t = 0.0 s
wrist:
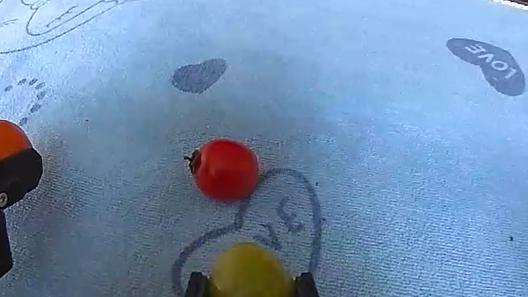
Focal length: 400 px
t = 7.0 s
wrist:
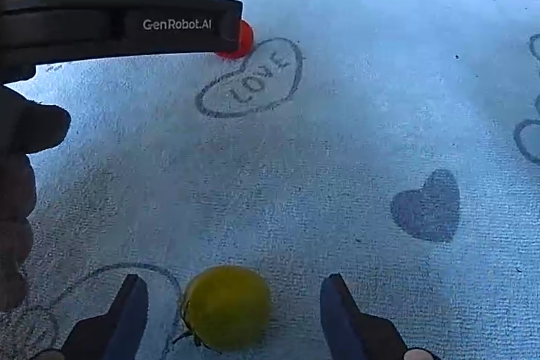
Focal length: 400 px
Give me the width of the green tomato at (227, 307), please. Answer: Around 1.2 in
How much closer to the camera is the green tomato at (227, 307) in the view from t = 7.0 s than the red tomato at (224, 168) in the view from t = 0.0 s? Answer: 2.1 in
